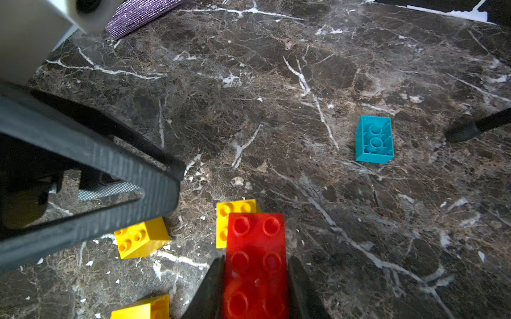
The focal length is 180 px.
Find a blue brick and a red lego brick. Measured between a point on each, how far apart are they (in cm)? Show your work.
Blue brick: at (373, 136), depth ≈ 20.8 cm
Red lego brick: at (256, 298), depth ≈ 7.9 cm
Difference across the image ≈ 16.3 cm
Depth difference = 20.8 - 7.9 = 12.9 cm
Straight-line distance = √(difference across the image² + depth difference²) = √(16.3² + 12.9²) = 20.8 cm
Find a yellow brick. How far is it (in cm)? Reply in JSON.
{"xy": [141, 238], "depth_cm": 17.7}
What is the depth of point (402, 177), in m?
0.21
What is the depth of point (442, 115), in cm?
22.7
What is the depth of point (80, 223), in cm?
6.8
